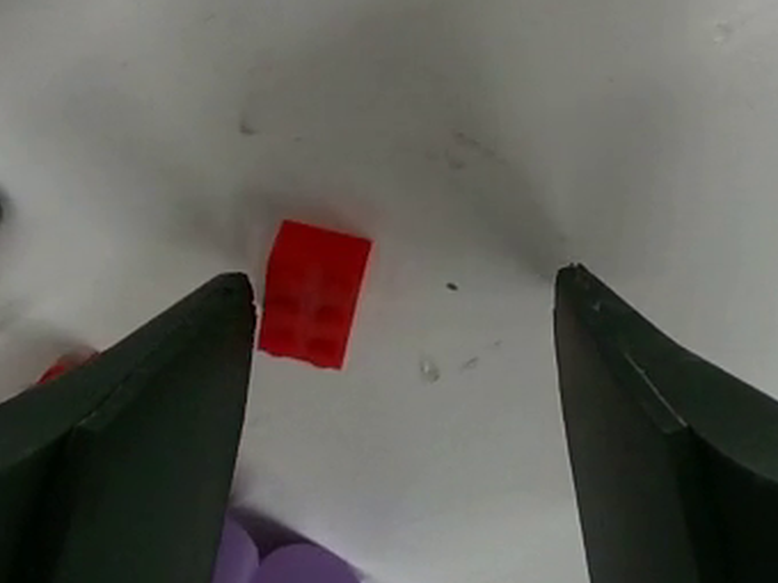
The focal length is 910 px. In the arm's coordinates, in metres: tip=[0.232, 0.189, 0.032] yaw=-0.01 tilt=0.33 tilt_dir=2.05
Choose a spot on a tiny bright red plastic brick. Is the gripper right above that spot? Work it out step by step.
Tiny bright red plastic brick: at (316, 266)
Where the gripper would land: (412, 255)
Gap right in the picture ≈ -0.016 m
Gap up in the picture ≈ 0.000 m
Picture right, in the arm's axes = (cos(yaw), sin(yaw)) = (cos(-0.01), sin(-0.01)) = (1.000, -0.010)
Picture up, in the arm's axes = (-sin(yaw), cos(yaw)) = (0.010, 1.000)
Move = gap right × picture right + gap up × picture up = -0.016 × (1.000, -0.010) + 0.000 × (0.010, 1.000) = (-0.016, 0.000) m
Target = tip + move = (0.232, 0.189) + (-0.016, 0.000) = (0.216, 0.189) m
Length of the move = √((-0.016)² + 0.000²) = 0.016 m
Lined up (within 0.02 m)? 0.016 < 0.02, so yes
